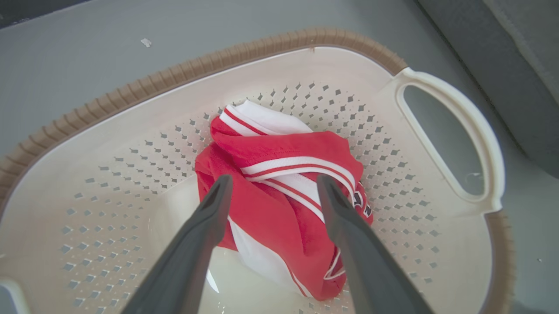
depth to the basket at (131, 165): 169mm.
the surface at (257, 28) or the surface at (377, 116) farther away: The surface at (257, 28).
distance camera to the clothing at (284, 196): 173mm.
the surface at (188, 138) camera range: 180mm.
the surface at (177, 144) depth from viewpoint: 179mm.
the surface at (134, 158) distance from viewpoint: 163mm.
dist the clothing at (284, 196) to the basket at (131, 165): 126mm.
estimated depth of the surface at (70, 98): 243mm.
